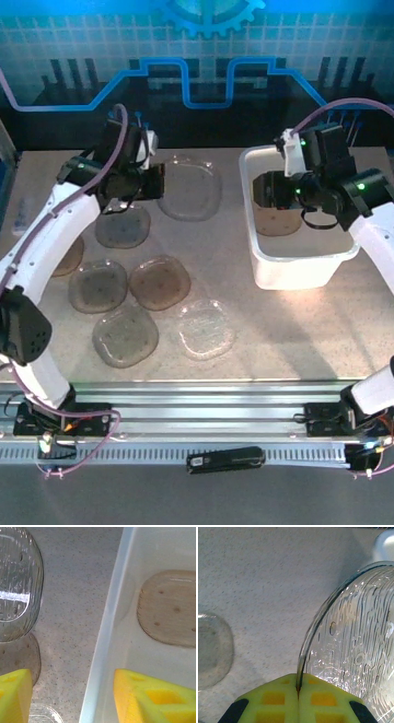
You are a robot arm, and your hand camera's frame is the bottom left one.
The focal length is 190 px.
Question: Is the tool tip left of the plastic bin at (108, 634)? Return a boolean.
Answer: true

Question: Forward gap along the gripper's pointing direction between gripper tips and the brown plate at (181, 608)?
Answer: approx. 25.0 cm

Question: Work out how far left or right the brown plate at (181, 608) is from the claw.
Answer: right 20.5 cm

